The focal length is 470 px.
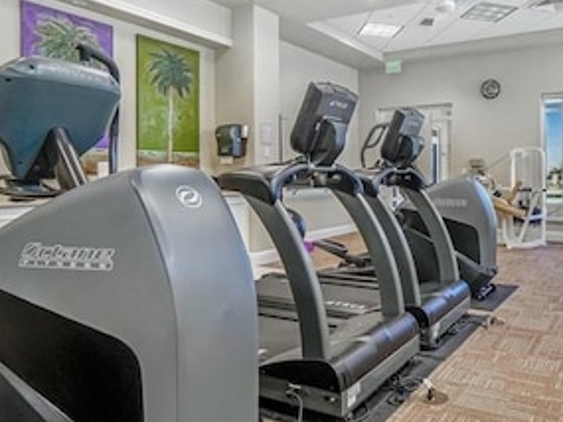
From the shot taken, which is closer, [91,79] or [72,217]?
[72,217]

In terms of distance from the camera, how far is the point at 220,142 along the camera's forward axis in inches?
252

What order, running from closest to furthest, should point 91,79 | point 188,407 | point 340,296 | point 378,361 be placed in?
point 188,407 < point 91,79 < point 378,361 < point 340,296

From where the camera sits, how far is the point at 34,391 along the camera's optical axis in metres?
1.46

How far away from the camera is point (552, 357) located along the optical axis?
8.41ft

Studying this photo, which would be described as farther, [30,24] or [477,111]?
[477,111]

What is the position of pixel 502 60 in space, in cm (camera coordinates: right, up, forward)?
(412, 283, 773)

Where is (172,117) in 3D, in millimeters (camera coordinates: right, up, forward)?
(-1174, 1174, 6190)

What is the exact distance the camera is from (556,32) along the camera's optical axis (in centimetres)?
665

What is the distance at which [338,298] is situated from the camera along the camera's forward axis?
12.6 feet

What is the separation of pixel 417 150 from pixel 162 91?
12.3 ft

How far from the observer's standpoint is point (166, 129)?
20.1 feet

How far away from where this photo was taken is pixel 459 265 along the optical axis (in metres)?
3.82

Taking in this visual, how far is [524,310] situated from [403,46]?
623 cm

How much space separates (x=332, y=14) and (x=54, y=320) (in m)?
5.89

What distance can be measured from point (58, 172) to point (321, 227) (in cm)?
643

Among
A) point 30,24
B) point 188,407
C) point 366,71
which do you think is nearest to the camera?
point 188,407

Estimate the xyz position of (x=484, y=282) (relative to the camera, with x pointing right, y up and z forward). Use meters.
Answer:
(1.80, -0.64, 3.80)

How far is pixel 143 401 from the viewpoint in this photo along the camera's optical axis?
1.31 meters

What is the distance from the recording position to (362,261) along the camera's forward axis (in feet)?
15.5

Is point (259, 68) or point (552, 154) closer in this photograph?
point (259, 68)

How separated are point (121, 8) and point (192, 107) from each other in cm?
144

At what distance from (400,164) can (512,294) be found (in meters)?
1.78
